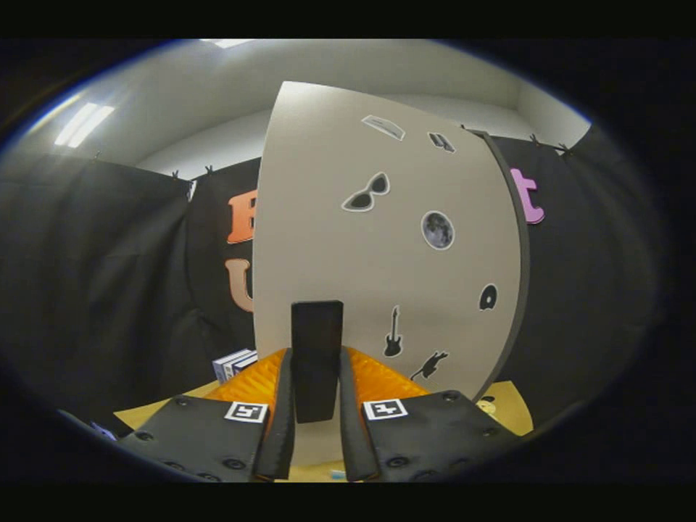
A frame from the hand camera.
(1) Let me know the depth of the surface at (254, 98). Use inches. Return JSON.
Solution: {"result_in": 79.0}
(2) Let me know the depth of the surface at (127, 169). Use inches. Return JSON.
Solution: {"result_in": 29.1}
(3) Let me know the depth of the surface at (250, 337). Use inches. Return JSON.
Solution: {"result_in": 40.5}
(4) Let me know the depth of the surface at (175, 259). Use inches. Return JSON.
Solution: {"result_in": 41.0}
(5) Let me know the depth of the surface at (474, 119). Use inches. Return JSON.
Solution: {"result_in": 78.8}
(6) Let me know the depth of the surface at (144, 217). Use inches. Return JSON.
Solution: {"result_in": 34.5}
